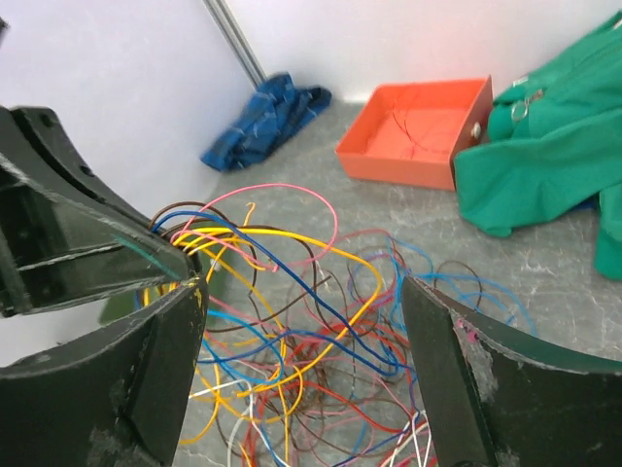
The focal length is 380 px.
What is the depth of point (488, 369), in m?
0.08
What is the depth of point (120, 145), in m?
0.74
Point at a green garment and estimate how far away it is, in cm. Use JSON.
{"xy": [551, 156], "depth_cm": 41.7}
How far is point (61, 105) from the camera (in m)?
0.65
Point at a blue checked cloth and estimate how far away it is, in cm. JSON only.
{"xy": [279, 109], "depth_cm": 80.6}
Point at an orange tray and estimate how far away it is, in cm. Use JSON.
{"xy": [404, 140], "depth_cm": 65.7}
